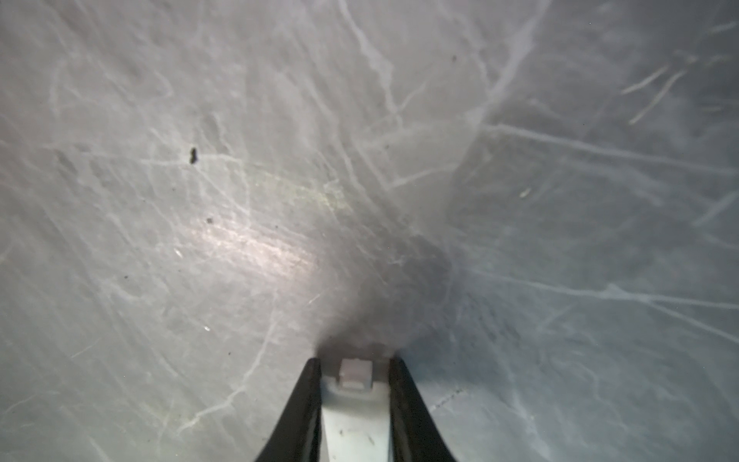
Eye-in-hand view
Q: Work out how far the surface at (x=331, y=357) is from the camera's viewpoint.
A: 9.7 cm
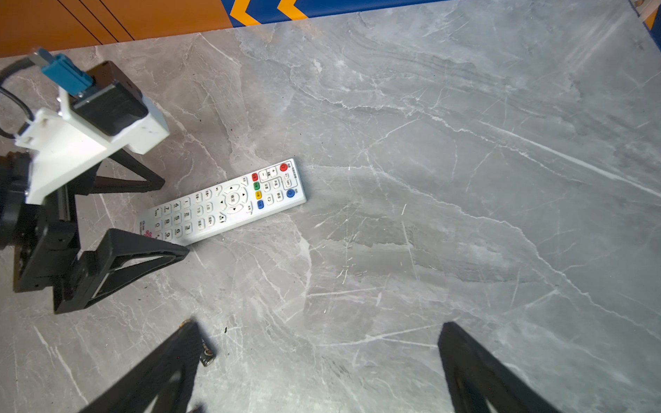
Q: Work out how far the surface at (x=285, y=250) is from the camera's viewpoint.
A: 24.0 cm
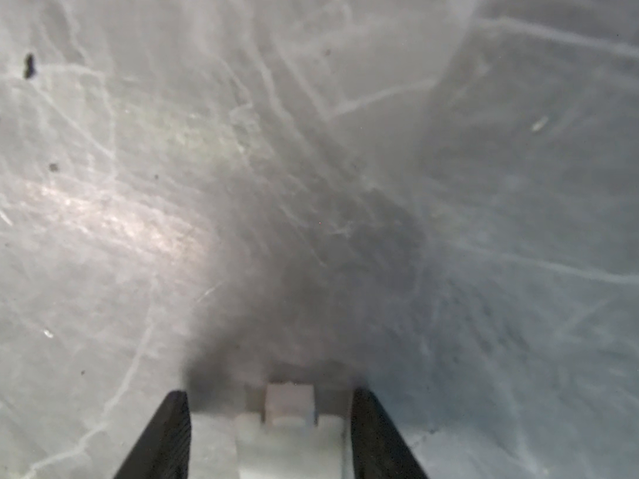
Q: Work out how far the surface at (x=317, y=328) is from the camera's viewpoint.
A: 9.3 cm
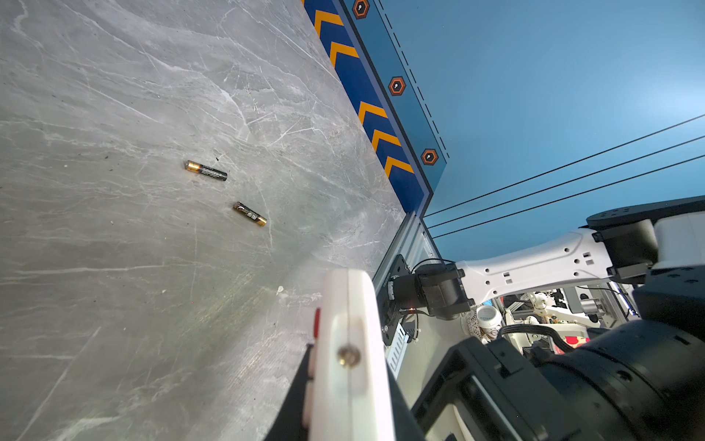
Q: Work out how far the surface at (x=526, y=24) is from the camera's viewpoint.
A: 50.1 cm
